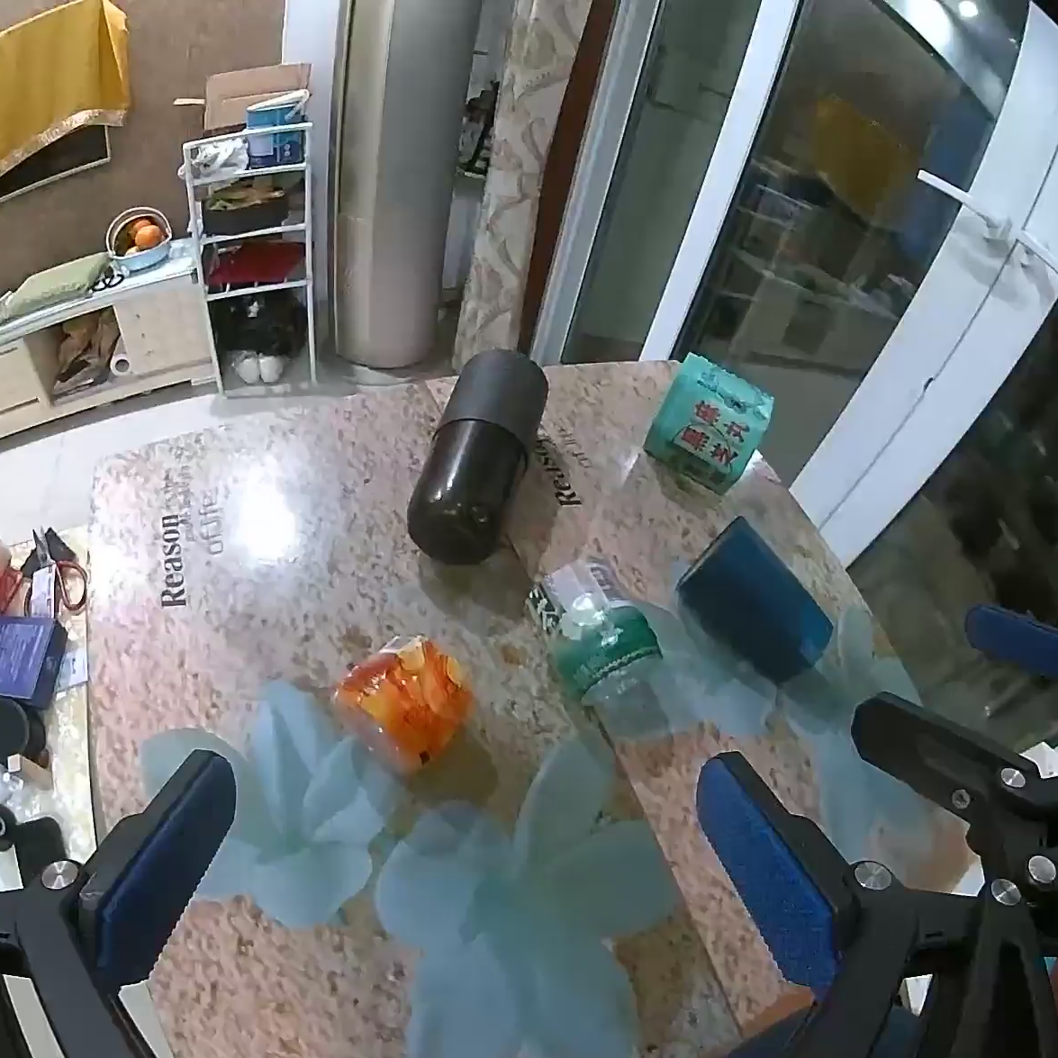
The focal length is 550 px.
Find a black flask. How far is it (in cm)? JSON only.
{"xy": [488, 424], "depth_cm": 38.2}
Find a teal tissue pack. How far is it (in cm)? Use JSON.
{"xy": [709, 424], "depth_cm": 42.5}
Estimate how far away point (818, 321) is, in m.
1.963
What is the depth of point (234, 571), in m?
0.375
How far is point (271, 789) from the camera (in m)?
0.301
